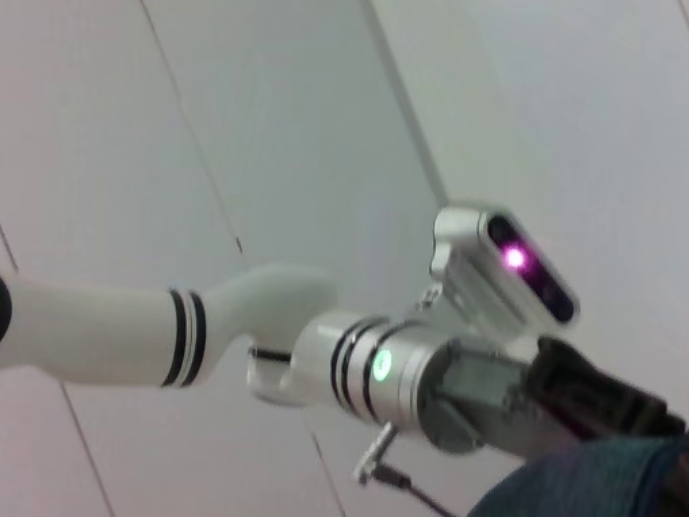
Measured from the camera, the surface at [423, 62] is 132 centimetres away.
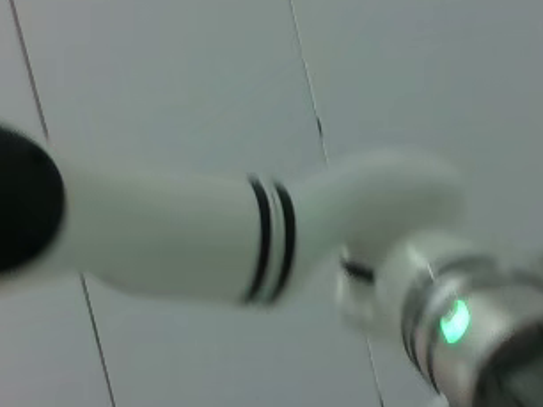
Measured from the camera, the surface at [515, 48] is 142 centimetres away.
